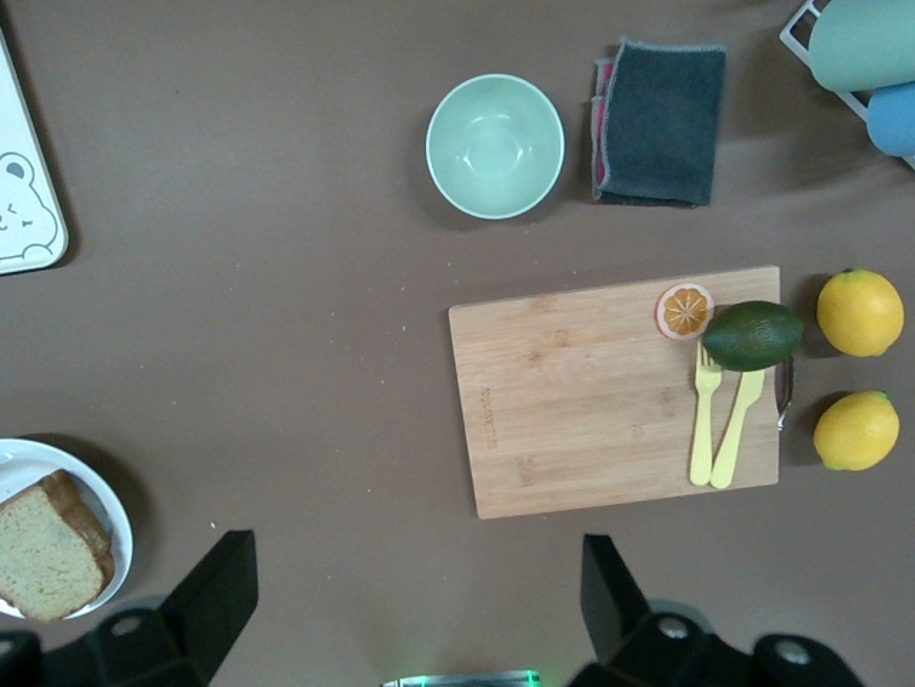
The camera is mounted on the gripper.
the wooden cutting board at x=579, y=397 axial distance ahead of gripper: 40.6 centimetres
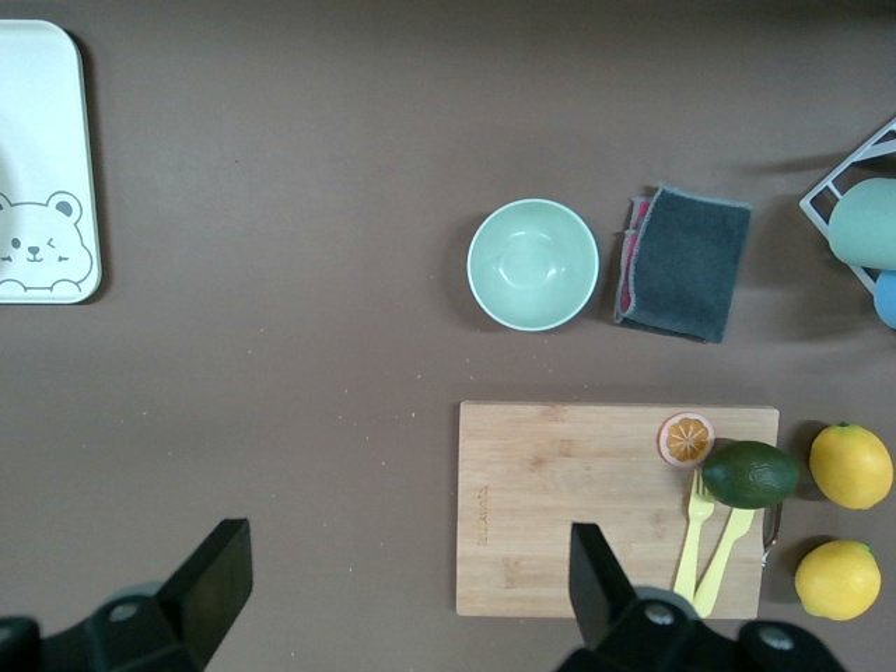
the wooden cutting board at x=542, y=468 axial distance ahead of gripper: 38.6 centimetres
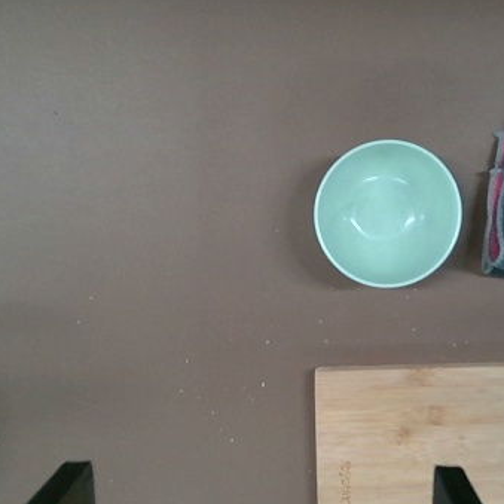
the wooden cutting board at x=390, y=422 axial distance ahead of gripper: 35.3 centimetres
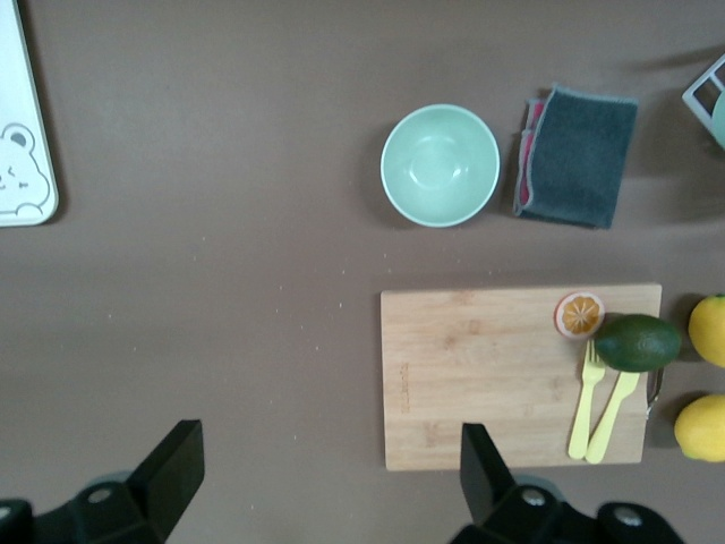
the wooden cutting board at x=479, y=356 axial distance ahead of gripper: 35.6 centimetres
